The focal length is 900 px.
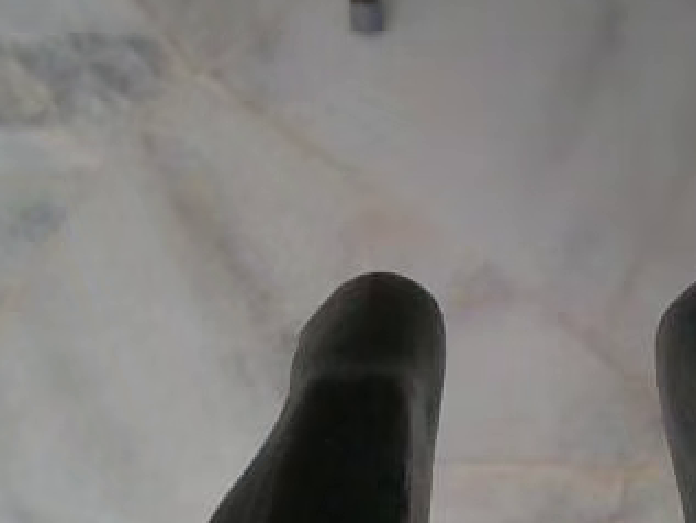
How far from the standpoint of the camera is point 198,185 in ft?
2.431

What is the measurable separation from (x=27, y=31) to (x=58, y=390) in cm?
30.1

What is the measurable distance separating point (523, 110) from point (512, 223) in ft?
0.272

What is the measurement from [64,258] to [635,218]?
457mm

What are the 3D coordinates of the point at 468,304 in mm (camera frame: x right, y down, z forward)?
(90, 31, 663)

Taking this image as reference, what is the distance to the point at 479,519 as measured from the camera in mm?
653

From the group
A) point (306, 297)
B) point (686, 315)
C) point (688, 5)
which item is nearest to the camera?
point (686, 315)

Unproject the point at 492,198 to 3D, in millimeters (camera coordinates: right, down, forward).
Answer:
(107, -46, 659)

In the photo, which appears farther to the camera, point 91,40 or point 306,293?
point 91,40

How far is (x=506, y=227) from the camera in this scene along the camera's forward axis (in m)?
0.655

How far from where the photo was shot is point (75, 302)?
0.772m

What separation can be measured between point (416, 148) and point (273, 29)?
153 millimetres

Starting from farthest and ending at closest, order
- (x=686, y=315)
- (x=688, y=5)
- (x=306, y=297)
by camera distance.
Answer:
(x=306, y=297) > (x=688, y=5) > (x=686, y=315)

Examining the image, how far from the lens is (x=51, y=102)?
2.609ft

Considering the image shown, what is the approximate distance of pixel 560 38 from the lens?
2.134ft

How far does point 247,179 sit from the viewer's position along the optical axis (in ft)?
2.385

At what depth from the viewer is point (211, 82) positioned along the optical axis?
74.4 centimetres

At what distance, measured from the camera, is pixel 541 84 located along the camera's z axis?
65.3cm

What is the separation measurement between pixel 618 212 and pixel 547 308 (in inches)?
3.38

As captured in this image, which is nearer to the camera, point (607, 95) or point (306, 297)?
point (607, 95)

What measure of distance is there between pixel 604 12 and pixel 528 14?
5.7 cm

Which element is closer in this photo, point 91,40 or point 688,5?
point 688,5

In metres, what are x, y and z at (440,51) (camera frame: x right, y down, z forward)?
(0.070, -0.158, 0.681)
